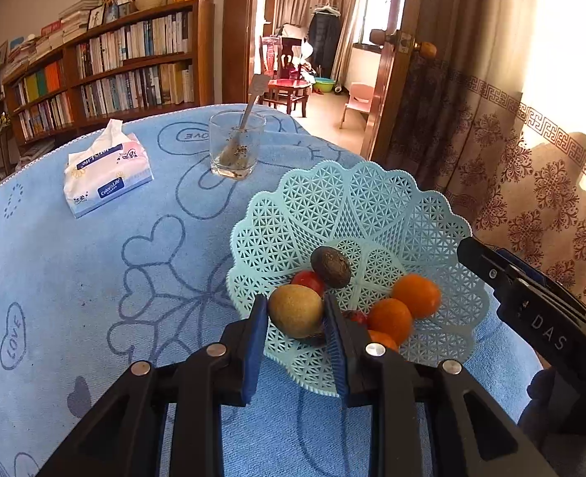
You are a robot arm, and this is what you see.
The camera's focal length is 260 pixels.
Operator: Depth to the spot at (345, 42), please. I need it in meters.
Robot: 3.283 m
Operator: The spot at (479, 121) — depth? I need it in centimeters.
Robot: 55.3 cm
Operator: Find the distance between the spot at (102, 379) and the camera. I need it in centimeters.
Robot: 13.9 cm
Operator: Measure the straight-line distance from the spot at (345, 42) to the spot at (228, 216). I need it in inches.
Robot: 178.3 in
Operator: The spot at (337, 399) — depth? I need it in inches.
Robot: 6.3 in
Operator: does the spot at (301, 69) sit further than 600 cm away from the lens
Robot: no
